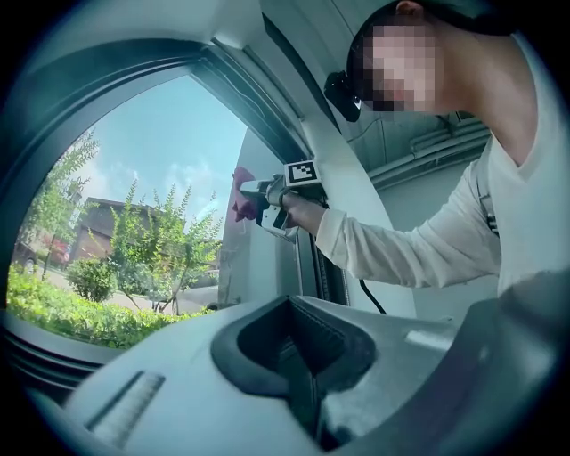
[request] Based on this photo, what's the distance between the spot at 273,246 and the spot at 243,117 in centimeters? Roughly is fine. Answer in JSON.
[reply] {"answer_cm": 62}
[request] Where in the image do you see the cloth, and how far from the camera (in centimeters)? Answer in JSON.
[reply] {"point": [240, 204], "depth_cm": 29}
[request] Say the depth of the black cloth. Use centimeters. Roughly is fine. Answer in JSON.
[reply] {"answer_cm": null}
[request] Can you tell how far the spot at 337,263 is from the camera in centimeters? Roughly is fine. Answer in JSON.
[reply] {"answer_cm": 24}
